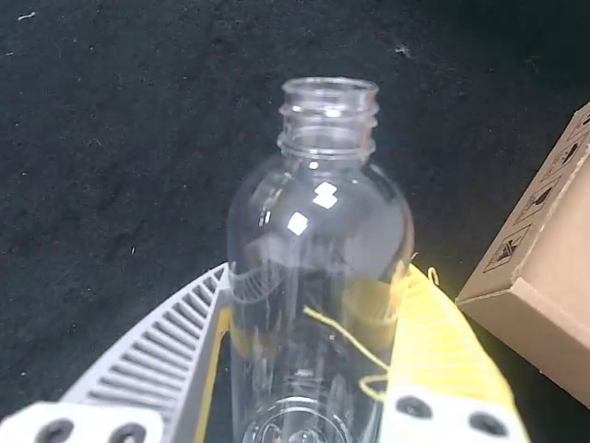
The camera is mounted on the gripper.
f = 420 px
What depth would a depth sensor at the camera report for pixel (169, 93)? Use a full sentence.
Pixel (169, 93) sits 253mm from the camera.
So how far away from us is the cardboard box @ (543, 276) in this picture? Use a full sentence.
Seen from the camera, the cardboard box @ (543, 276) lies at a depth of 211mm.
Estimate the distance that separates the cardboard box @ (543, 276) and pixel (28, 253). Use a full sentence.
A string stretched from the cardboard box @ (543, 276) to pixel (28, 253) would measure 261mm.
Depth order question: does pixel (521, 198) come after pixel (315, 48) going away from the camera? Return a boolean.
False
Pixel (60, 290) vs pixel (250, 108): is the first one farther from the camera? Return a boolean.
False
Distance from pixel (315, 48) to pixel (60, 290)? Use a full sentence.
Between pixel (60, 290) and pixel (315, 48), the distance is 202mm.
